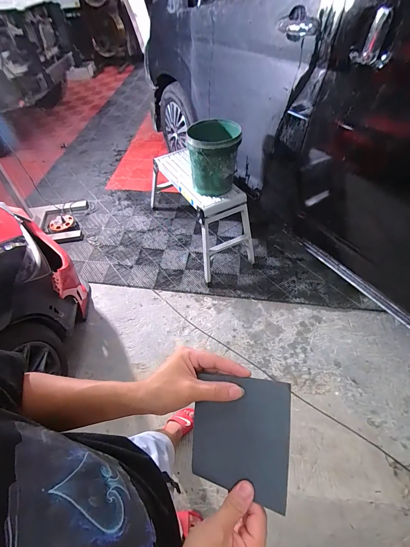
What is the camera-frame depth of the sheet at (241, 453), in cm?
32.0
